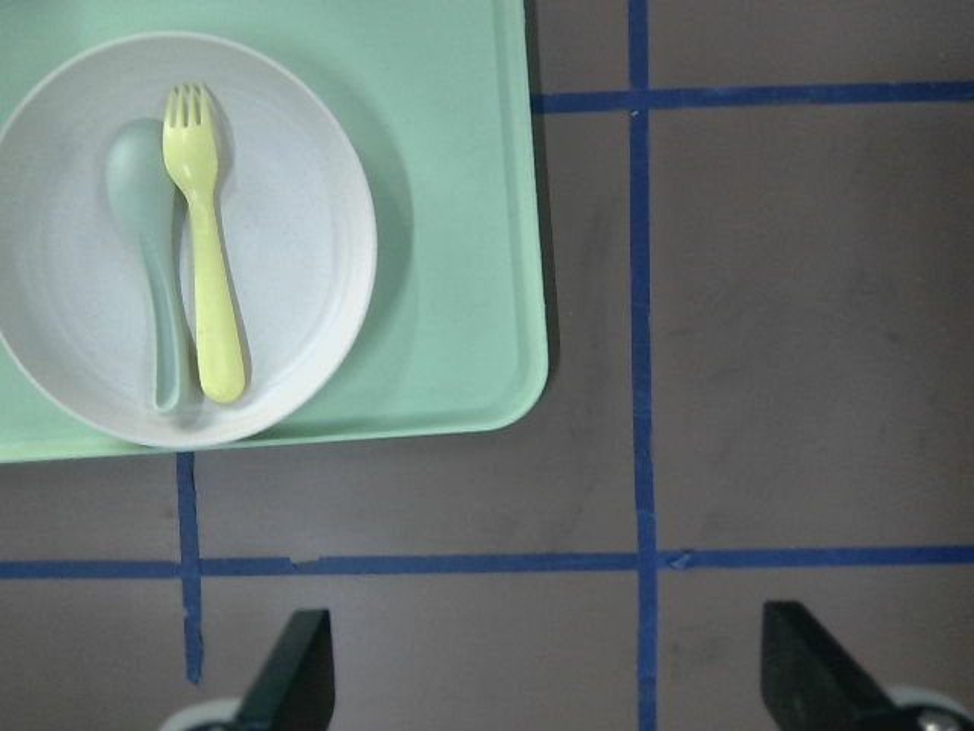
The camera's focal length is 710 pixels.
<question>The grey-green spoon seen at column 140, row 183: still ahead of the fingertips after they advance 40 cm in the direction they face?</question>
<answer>no</answer>
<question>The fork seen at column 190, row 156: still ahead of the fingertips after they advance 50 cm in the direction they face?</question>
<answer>no</answer>
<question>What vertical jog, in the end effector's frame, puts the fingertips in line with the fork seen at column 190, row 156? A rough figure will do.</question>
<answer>14 cm up</answer>
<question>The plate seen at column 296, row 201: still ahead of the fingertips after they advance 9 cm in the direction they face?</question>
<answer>yes</answer>
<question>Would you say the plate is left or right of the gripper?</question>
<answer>left</answer>
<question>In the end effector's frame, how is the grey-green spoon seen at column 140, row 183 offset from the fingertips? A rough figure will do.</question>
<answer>19 cm to the left, then 13 cm up, then 20 cm forward</answer>
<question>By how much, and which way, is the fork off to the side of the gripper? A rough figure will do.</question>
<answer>16 cm to the left</answer>
